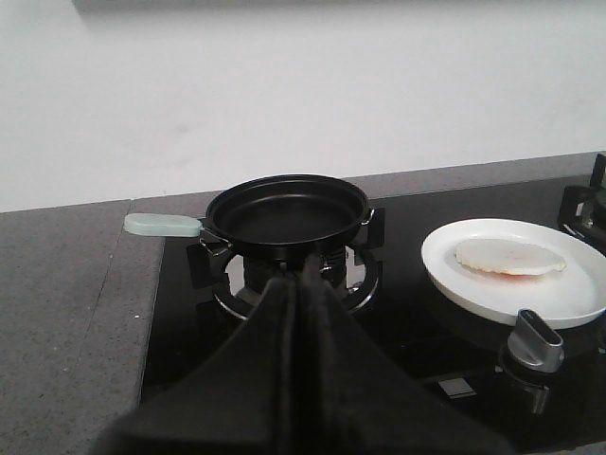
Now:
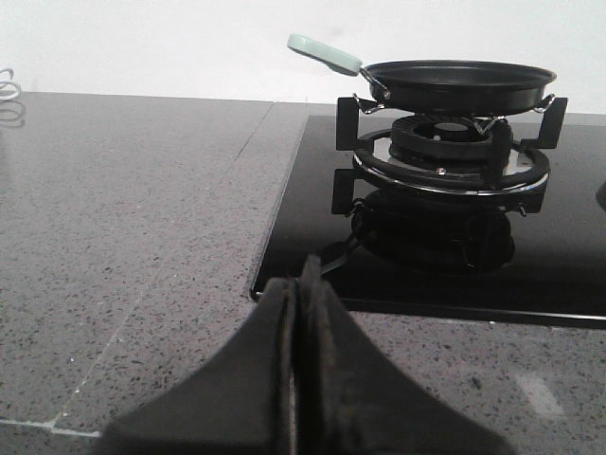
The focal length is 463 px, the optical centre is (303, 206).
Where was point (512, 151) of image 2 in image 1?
[349, 252]
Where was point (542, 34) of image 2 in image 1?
[366, 112]
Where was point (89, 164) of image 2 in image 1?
out of view
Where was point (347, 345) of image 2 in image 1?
on the gripper
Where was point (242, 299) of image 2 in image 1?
out of view
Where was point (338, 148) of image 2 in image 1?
[194, 287]
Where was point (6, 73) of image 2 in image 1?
out of view
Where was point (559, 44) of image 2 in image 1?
[382, 118]
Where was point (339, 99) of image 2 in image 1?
[187, 248]
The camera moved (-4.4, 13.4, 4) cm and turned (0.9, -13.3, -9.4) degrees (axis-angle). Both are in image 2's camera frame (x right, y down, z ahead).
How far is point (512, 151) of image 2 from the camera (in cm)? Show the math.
In image 1: (349, 252)
Lens distortion: small
Corrected for the turn = (349, 252) rotated by (-0.9, 13.3, 9.4) degrees = (452, 278)
Shift in y = 278 - 151 = 127 px
Pixels from centre = 278 - 206 = 72 px
Depth = (focal length * move down - pixels from centre * move ahead) / shift = (463 * 13.4 - 72 * 4) / 127 = (6204.2 - 288) / 127 = 5916.2 / 127 = 46.6 cm
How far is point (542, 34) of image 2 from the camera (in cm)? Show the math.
In image 1: (366, 112)
Lens distortion: small
Corrected for the turn = (366, 112) rotated by (-0.9, 13.3, 9.4) degrees = (496, 135)
Shift in y = 135 - 34 = 101 px
Pixels from centre = 135 - 206 = -71 px
Depth = (focal length * move down - pixels from centre * move ahead) / shift = (463 * 13.4 - (-71) * 4) / 101 = (6204.2 - (-284)) / 101 = 6488.2 / 101 = 64.2 cm
